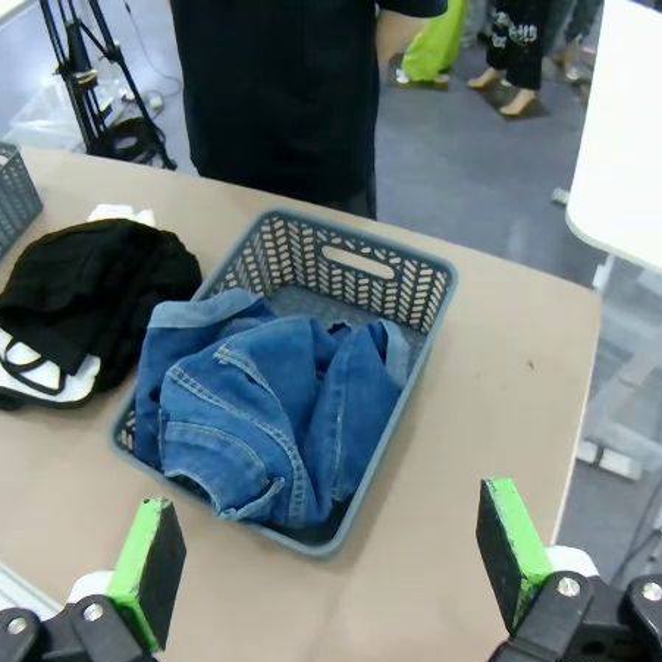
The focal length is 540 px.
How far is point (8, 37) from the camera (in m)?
2.84
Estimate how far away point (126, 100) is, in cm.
225.8
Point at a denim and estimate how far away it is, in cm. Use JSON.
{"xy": [270, 410], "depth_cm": 42.1}
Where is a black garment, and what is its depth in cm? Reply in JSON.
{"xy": [515, 52], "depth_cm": 201.4}
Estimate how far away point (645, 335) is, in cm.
148.8
